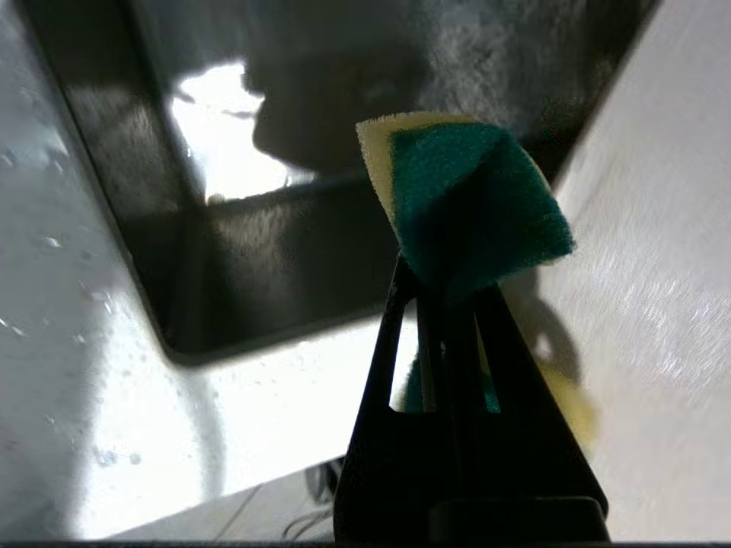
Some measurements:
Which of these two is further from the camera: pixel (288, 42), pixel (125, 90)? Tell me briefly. Probably pixel (288, 42).
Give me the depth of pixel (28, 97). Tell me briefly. 19.9 centimetres.
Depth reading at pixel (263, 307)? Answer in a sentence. The camera is 31.0 centimetres from pixel (263, 307).
